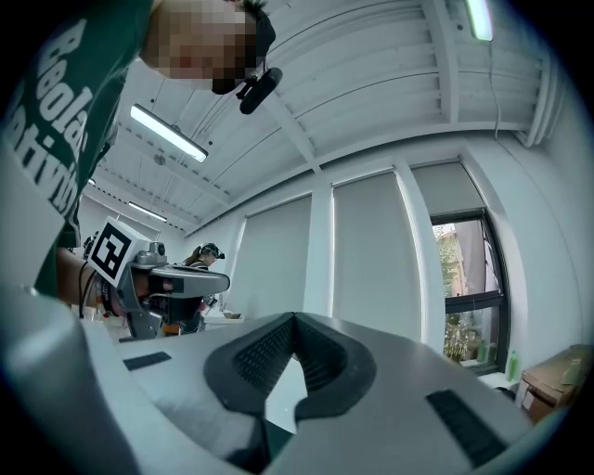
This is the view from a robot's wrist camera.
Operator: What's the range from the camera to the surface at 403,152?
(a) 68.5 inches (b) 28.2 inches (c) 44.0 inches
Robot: c
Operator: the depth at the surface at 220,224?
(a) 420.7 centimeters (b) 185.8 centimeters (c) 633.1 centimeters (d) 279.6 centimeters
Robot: d
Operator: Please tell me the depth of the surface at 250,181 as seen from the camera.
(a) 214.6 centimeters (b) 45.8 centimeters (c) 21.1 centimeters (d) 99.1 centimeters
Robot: a
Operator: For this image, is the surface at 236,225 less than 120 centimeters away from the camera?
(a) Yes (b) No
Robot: b
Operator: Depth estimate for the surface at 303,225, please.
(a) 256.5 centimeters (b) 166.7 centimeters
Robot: b
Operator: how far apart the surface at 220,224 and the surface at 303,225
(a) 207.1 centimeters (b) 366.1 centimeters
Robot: a
